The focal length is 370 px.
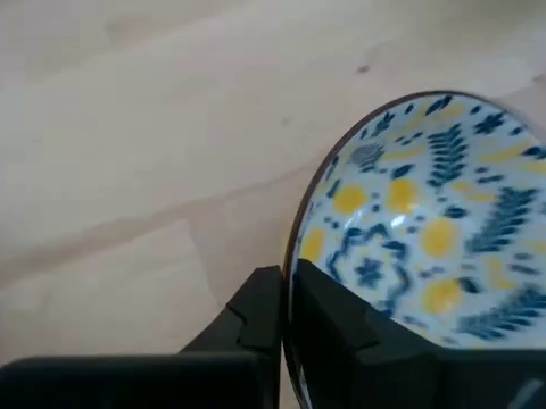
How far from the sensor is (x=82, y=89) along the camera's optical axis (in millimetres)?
180

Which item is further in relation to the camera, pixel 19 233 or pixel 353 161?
pixel 19 233

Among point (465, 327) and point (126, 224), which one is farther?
point (126, 224)

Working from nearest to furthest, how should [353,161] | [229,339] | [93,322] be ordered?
[229,339] → [353,161] → [93,322]

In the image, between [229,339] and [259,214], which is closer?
[229,339]

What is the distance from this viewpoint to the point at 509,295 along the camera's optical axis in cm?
14.7

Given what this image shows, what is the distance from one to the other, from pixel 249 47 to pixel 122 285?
5.24 inches

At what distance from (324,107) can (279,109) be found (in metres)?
0.022

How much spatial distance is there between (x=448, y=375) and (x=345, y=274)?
0.108 m

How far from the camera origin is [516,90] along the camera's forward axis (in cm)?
18.7

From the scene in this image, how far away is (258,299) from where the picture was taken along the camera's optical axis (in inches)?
3.10

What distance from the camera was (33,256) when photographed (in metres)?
0.169

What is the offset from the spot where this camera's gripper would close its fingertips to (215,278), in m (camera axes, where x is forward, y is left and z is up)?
(0.060, 0.029, -0.015)

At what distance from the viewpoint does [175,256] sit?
0.171 meters

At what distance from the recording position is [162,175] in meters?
0.176

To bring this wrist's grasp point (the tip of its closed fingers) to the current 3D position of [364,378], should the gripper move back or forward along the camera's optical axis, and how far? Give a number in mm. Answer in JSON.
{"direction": "back", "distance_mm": 56}

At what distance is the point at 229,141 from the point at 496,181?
11.5cm

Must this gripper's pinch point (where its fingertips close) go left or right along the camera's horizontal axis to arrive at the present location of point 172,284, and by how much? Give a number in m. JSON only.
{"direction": "left", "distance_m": 0.049}

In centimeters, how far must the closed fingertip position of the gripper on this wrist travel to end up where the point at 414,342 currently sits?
5.3

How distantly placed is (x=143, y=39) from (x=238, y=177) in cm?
8.8

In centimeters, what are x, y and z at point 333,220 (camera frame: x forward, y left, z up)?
(14.2, -2.3, -0.6)

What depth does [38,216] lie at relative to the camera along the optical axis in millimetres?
171

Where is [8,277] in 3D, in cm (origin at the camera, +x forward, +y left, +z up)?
(16.7, 12.7, -3.5)

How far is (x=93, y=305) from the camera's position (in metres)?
0.167

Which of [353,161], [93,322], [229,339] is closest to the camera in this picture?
[229,339]

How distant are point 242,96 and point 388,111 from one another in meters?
0.080

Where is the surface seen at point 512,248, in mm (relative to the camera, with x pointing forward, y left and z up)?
(150, -93, -17)
